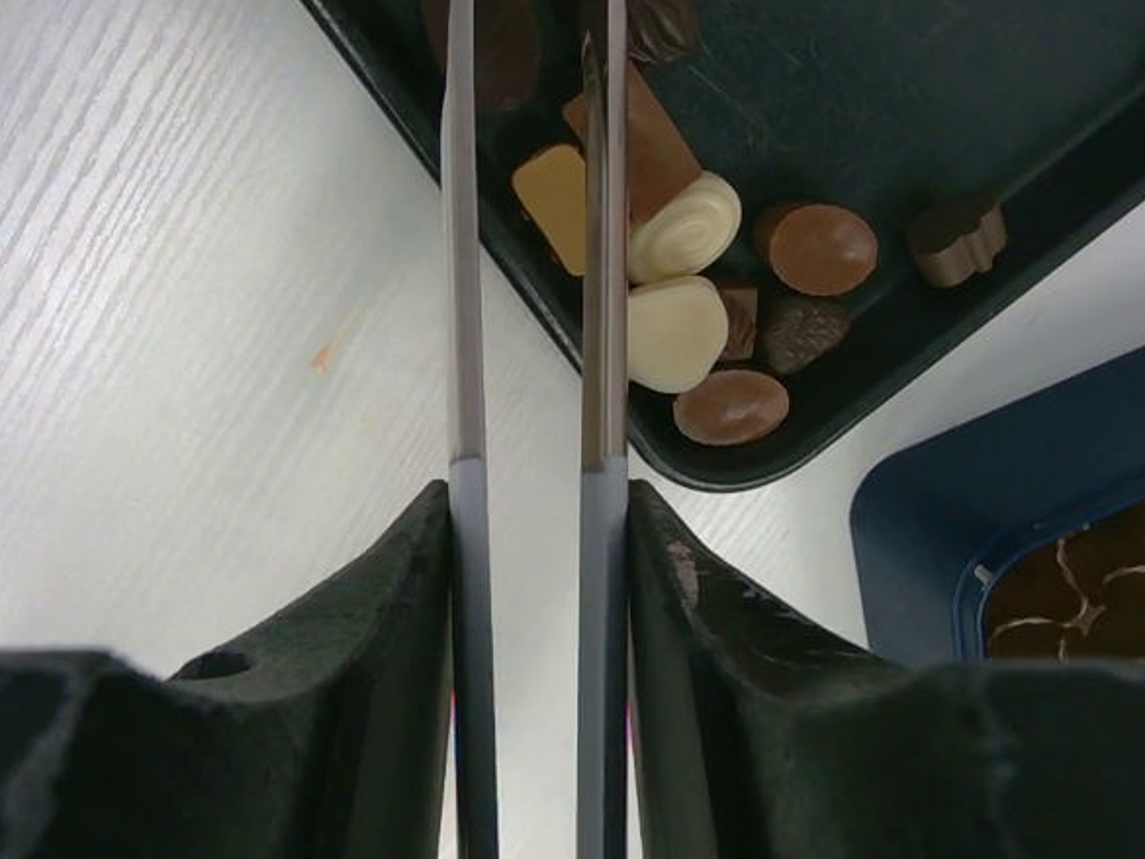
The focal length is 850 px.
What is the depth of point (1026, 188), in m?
0.260
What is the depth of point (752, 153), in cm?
23.4
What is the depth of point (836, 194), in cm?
24.5
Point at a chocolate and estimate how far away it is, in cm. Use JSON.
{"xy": [811, 237], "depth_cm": 22.9}
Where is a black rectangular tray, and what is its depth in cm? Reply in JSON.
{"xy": [1018, 61], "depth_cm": 24.7}
